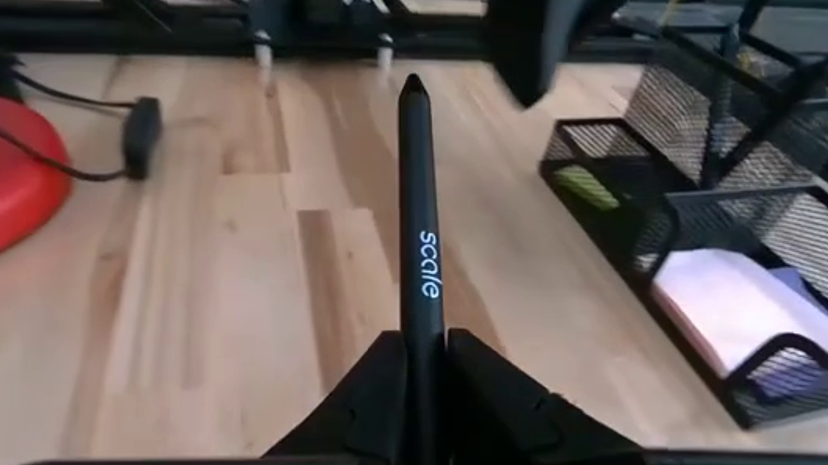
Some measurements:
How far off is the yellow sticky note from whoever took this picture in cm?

32.3 centimetres

